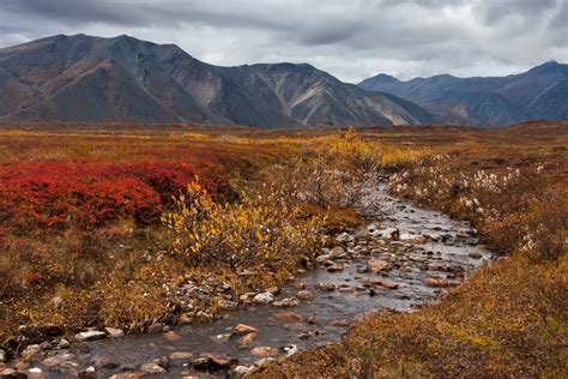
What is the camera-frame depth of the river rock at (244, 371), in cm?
951.6
